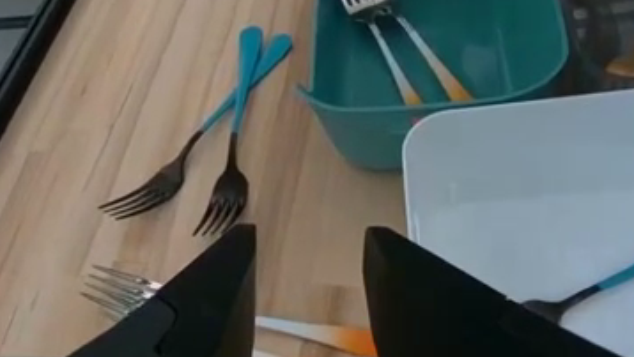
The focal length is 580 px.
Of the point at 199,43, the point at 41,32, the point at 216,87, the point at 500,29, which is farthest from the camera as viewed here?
the point at 41,32

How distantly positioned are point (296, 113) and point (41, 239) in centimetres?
20.9

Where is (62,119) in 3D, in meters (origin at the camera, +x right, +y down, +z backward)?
(-0.218, -0.051, -0.472)

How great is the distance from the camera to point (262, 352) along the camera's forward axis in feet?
1.072

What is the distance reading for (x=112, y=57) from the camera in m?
0.504

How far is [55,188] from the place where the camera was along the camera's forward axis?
430mm

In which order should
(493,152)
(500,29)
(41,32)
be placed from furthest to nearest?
(41,32) → (500,29) → (493,152)

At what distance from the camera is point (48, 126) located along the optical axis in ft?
1.546

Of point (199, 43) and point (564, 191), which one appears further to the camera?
point (199, 43)

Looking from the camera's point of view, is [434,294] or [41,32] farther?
[41,32]

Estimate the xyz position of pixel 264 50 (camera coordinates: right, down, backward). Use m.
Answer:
(-0.043, -0.105, -0.465)

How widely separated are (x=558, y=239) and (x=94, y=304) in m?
0.285

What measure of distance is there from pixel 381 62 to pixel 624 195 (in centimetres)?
18.0

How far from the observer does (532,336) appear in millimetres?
68

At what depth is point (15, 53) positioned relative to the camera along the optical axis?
0.518m

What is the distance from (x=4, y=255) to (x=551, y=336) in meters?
0.424

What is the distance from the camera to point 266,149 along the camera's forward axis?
41.0 centimetres

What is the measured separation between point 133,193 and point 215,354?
365 millimetres

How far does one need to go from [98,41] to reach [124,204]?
0.658ft

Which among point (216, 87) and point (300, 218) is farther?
point (216, 87)

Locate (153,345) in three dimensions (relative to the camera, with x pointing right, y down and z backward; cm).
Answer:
(-1.8, 1.8, -6.1)

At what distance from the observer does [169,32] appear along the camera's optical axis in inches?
19.92

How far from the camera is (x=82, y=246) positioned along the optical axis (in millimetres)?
395
